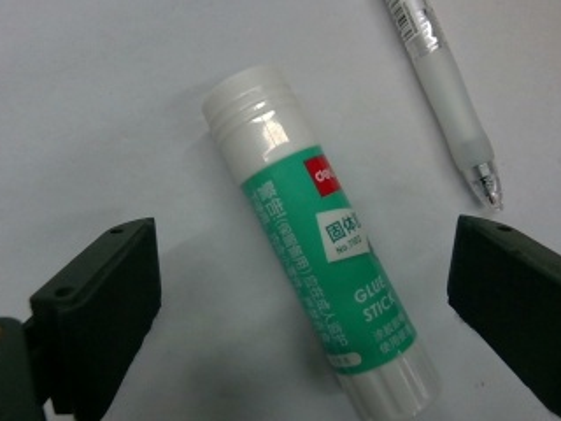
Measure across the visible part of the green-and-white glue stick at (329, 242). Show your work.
True size ≈ 2.3 cm
Edge pixels: (283, 267), (362, 225)
Size in pixels = √((362 − 283)² + (267 − 225)²) = 89 px
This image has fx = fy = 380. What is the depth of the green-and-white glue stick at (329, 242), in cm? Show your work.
Depth = focal length × true size ÷ size in pixels = 380 × 2.3 ÷ 89 = 9.8 cm
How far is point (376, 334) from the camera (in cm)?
9.2
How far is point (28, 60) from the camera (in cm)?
11.7
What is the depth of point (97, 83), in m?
0.118
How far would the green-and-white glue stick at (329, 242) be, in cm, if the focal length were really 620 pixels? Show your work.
Depth = focal length × true size ÷ size in pixels = 620 × 2.3 ÷ 89 = 16.0 cm
